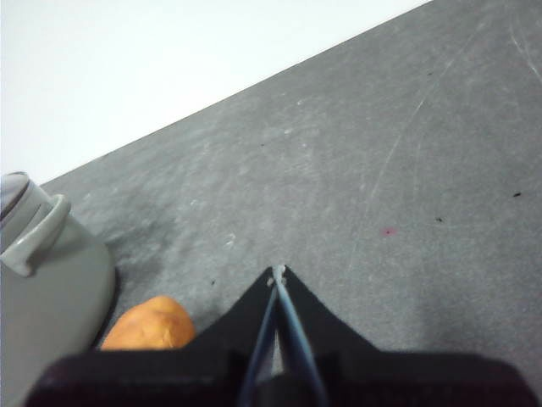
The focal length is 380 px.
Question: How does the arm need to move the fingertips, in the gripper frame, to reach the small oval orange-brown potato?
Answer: It needs 7.4 cm to the left, 7.8 cm down and 6.9 cm forward.

